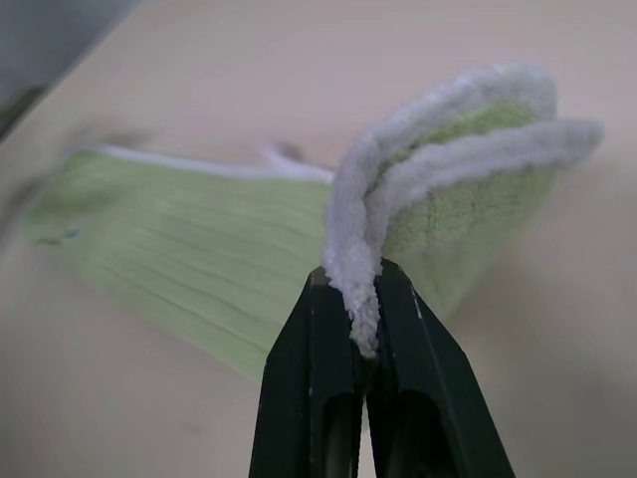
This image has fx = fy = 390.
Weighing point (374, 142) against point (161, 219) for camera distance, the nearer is point (374, 142).
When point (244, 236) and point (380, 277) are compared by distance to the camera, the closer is point (380, 277).
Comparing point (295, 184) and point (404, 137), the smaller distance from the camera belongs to point (404, 137).
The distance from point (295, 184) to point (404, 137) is 5.8 inches.
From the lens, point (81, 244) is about 12.6 inches away.
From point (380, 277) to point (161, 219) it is 9.4 inches.
